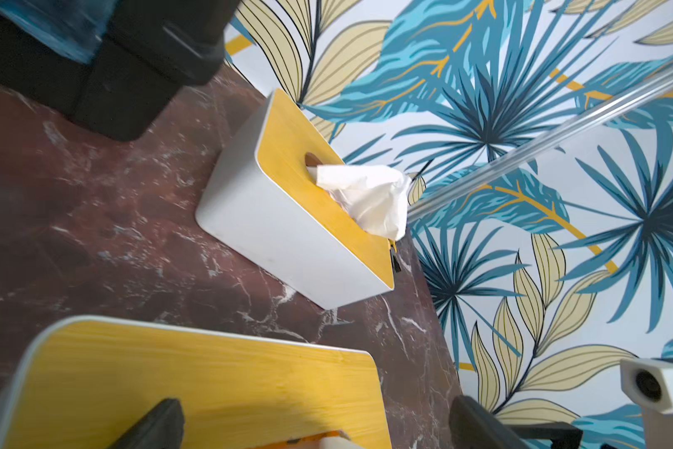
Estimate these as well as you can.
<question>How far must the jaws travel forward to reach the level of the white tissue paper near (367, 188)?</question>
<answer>About 0.201 metres.</answer>
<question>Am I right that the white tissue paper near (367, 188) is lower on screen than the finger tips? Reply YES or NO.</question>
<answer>NO.</answer>
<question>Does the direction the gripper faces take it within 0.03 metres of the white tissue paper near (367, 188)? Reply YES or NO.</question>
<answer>NO</answer>
